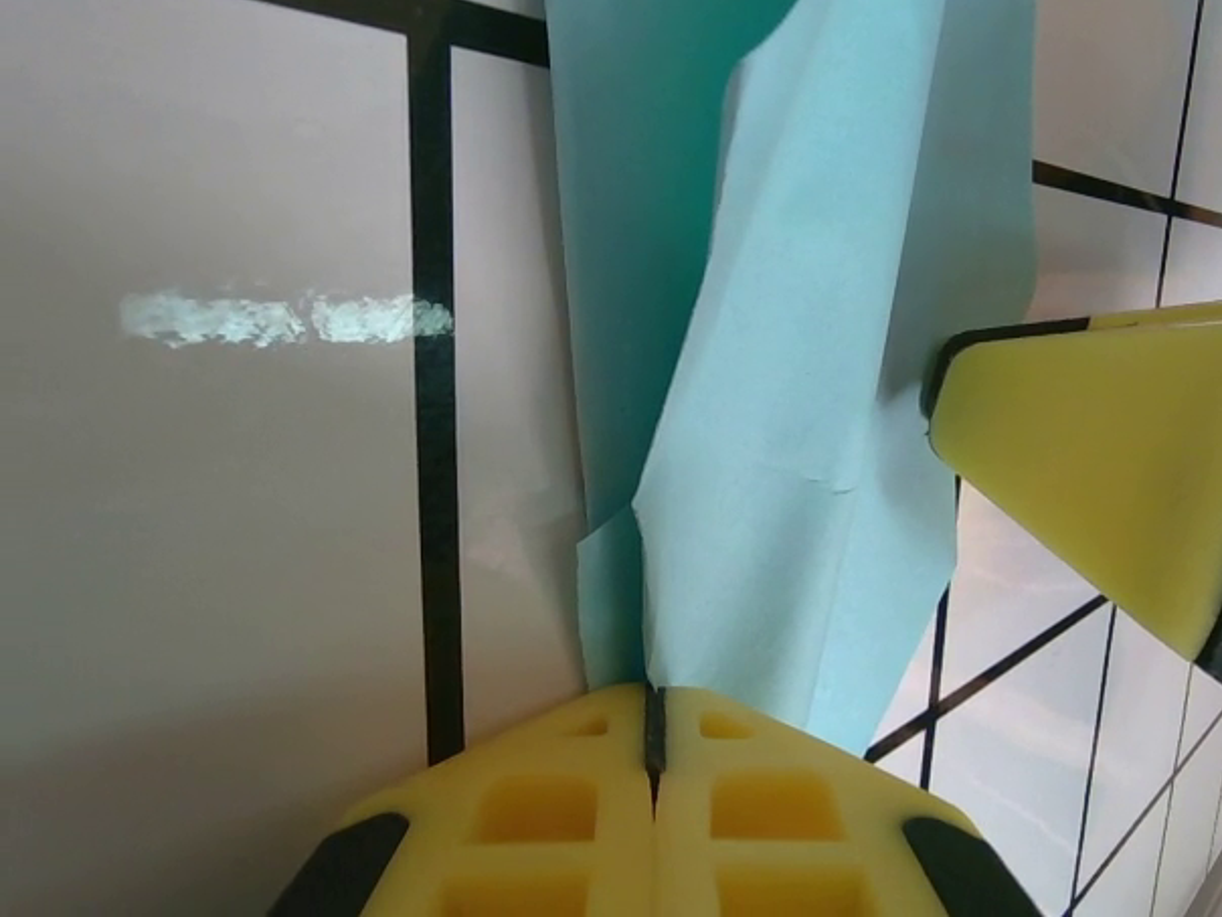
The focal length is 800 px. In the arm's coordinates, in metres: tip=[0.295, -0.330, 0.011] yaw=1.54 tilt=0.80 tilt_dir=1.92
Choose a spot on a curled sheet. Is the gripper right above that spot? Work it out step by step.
Curled sheet: at (771, 571)
Spot straight below the gripper: (638, 717)
Error right in the picture ≈ 0.011 m
Error up in the picture ≈ 0.018 m
Picture right, in the arm's axes = (cos(yaw), sin(yaw)) = (cos(1.54), sin(1.54)) = (0.031, 1.000)
Picture up, in the arm's axes = (-sin(yaw), cos(yaw)) = (-1.000, 0.031)
Move = error right × picture right + error up × picture up = 0.011 × (0.031, 1.000) + 0.018 × (-1.000, 0.031) = (-0.018, 0.012) m
Target = tip + move = (0.295, -0.330) + (-0.018, 0.012) = (0.277, -0.318) m
Distance to move = √((-0.018)² + 0.012²) = 0.022 m
Lined up (within 0.02 m)? 0.022 ≥ 0.02, so no
